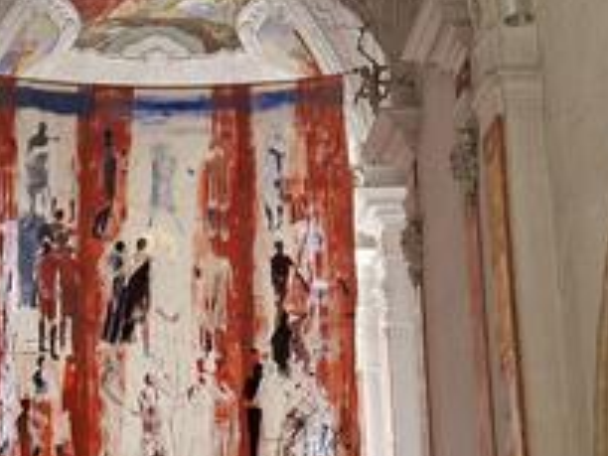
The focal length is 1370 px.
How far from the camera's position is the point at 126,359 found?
15.8m

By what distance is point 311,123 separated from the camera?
1634 centimetres

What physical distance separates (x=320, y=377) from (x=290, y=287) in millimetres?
1126

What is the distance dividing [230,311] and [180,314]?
60cm

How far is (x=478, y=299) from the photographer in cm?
1171

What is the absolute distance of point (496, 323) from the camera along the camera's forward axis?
10817 mm

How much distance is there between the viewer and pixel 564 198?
33.3 feet

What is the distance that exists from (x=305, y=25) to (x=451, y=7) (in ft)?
19.3

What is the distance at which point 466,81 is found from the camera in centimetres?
1210

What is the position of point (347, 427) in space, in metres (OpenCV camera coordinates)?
(0.47, 2.23, 15.29)

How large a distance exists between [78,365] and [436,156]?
15.7 ft

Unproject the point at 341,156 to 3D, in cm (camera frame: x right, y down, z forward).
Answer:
(41, -82, 1616)

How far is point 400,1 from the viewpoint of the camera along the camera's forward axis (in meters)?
14.5

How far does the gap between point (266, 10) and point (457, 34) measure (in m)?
6.52

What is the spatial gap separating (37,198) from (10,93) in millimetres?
1250

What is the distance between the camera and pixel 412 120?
48.2 feet

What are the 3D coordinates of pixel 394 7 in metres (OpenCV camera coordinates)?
(0.92, -2.28, 14.63)

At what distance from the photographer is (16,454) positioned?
1487 centimetres
